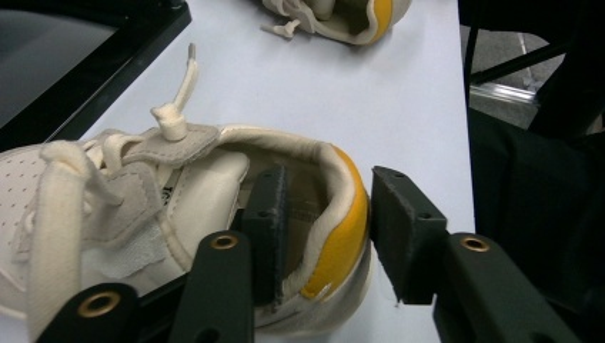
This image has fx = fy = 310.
Operator: In the actual world, the surface at (34,270) is how far from the surface at (468,216)?
Robot: 176 millimeters.
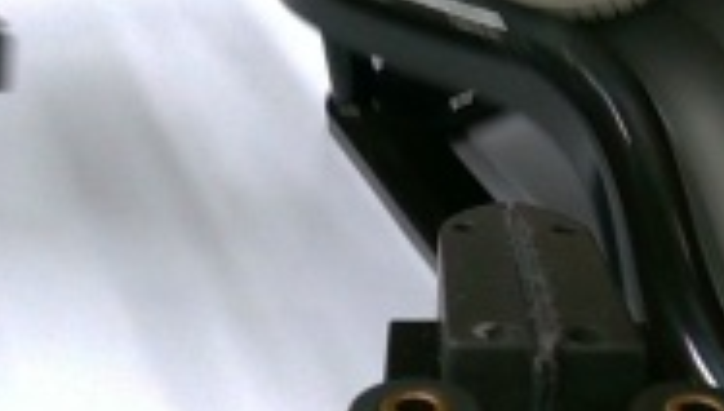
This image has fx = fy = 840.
Operator: In the actual world, the surface at (605,91) is how far from the surface at (79,401)?
Robot: 186 millimeters.
